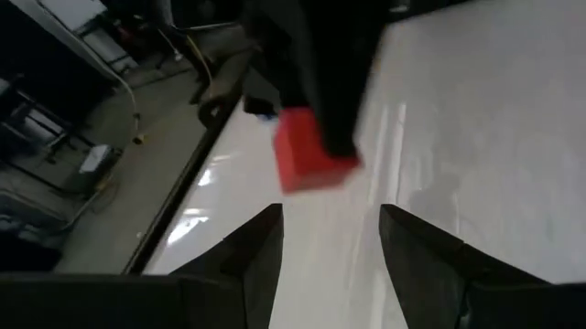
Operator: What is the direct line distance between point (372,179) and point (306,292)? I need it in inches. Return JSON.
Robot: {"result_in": 5.7}
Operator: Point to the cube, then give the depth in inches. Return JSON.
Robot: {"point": [307, 164], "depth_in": 4.7}
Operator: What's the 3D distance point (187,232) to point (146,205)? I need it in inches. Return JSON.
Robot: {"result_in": 83.8}
